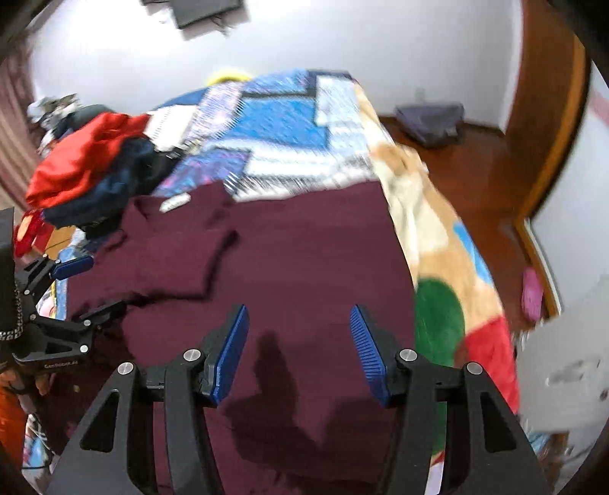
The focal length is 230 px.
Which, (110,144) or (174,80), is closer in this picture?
(110,144)

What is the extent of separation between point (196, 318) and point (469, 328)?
243 mm

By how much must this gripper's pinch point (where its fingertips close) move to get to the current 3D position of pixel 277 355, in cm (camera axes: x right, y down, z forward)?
(-1.5, 3.5, 2.3)

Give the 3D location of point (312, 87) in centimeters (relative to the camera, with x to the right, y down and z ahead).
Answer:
(4.6, -49.5, 58.3)

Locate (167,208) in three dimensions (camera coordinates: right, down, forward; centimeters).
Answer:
(-21.5, -7.1, 34.4)

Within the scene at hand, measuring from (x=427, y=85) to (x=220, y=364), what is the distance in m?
1.790

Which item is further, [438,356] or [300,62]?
[300,62]

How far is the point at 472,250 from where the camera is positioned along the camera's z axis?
0.782 ft

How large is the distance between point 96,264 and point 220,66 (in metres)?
1.363

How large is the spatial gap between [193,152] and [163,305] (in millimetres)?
365

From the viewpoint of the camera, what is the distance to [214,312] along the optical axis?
0.604ft

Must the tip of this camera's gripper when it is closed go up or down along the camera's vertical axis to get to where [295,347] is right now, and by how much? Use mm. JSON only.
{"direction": "down", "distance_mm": 29}

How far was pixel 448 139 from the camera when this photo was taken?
3.651 ft

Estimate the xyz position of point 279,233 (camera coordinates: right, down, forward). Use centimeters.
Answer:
(-1.7, -1.8, 23.7)

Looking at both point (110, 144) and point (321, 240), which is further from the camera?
point (110, 144)

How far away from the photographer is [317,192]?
28.4cm

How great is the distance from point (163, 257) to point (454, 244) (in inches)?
12.64

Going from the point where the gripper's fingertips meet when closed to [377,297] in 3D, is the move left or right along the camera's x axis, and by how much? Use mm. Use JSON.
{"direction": "right", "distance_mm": 58}

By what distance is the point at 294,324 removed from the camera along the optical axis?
6.50 inches

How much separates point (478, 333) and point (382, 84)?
5.149 feet

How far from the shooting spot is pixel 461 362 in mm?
145

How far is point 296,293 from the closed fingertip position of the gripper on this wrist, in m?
0.054

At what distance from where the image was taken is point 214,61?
1007 mm

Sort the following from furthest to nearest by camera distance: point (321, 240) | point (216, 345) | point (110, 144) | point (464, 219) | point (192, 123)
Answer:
point (464, 219), point (192, 123), point (110, 144), point (321, 240), point (216, 345)

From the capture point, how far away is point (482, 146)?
119.0 cm

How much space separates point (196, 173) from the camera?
389 mm

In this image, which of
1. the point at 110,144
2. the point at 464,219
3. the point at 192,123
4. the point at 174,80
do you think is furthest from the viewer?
the point at 174,80
